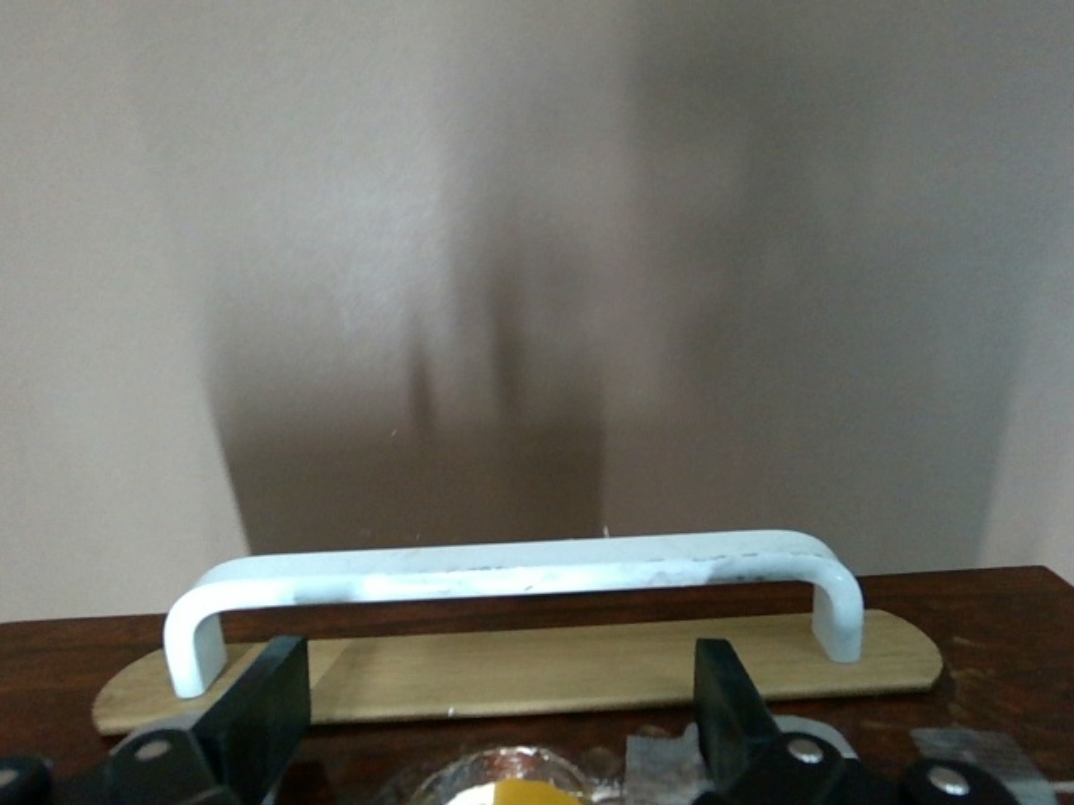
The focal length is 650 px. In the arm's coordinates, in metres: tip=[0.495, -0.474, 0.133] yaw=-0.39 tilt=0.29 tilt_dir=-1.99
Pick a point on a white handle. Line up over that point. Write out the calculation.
White handle: at (512, 581)
Going straight down, the gripper lands at: (501, 655)
Gap right in the picture ≈ 0.004 m
Gap up in the picture ≈ 0.024 m
Picture right, in the arm's axes = (cos(yaw), sin(yaw)) = (cos(-0.39), sin(-0.39)) = (0.925, -0.380)
Picture up, in the arm's axes = (-sin(yaw), cos(yaw)) = (0.380, 0.925)
Move = gap right × picture right + gap up × picture up = 0.004 × (0.925, -0.380) + 0.024 × (0.380, 0.925) = (0.013, 0.021) m
Target = tip + move = (0.495, -0.474) + (0.013, 0.021) = (0.508, -0.453) m
Length of the move = √(0.013² + 0.021²) = 0.025 m
Lined up before moving (within 0.02 m)? 0.025 ≥ 0.02, so no
